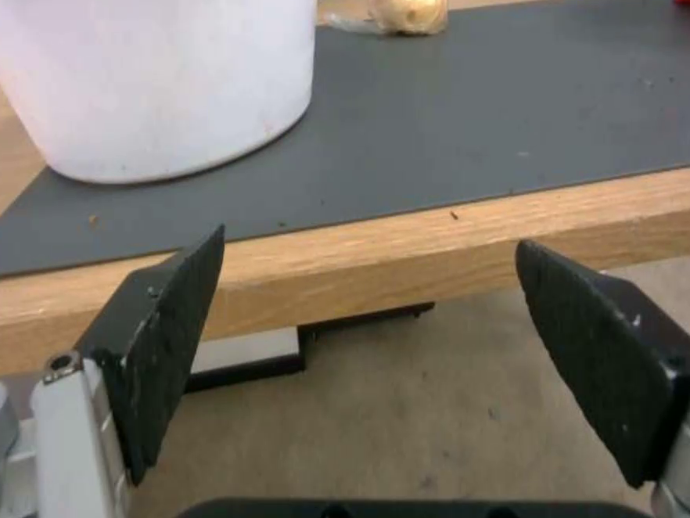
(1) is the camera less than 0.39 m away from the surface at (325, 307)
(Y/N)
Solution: Y
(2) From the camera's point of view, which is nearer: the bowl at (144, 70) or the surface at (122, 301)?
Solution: the surface at (122, 301)
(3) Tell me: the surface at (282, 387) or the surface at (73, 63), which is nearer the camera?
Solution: the surface at (73, 63)
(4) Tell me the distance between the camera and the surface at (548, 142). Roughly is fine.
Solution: ~0.23 m
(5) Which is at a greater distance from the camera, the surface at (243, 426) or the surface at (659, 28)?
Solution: the surface at (243, 426)
